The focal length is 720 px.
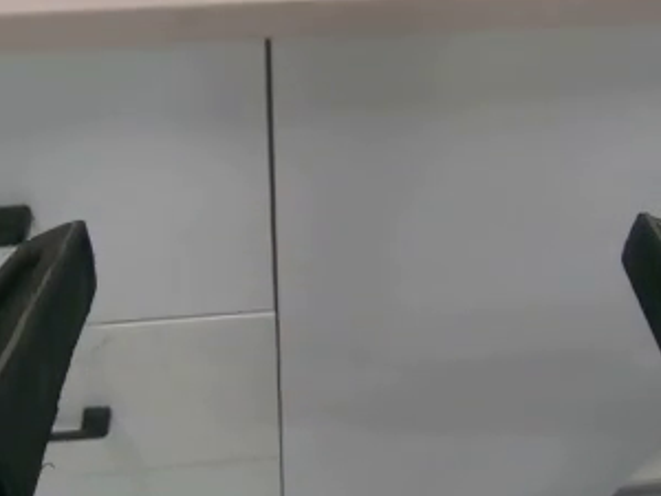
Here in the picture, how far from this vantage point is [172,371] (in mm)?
529

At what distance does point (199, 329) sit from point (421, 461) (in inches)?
13.24

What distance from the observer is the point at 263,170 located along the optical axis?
0.39 m

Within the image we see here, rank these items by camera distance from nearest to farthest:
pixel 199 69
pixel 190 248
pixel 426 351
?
pixel 199 69, pixel 190 248, pixel 426 351

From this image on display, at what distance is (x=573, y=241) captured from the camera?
0.48 m

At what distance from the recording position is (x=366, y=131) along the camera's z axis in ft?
1.24

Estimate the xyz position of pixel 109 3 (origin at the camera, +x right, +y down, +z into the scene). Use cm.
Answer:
(-9.1, -10.1, 29.6)

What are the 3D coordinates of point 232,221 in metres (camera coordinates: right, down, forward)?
(-0.057, -0.015, 0.416)

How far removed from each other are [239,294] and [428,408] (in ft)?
0.82

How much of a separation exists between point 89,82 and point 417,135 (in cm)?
16.8

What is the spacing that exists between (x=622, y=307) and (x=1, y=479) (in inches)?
21.21

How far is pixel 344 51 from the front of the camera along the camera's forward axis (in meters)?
0.34

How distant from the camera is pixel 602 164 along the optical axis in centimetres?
42.7

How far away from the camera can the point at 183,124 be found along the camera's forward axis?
1.176ft

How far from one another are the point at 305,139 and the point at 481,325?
0.24 m

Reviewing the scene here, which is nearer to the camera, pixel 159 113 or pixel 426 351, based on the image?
pixel 159 113

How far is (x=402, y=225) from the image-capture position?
44.2 cm

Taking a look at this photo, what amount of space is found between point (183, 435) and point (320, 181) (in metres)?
0.31

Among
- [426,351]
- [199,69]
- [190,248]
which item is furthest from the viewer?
[426,351]

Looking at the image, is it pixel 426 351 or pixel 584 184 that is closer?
pixel 584 184

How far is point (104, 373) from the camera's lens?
1.703 ft

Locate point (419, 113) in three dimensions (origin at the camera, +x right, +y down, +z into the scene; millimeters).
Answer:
(45, -69, 374)

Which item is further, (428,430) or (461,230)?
(428,430)
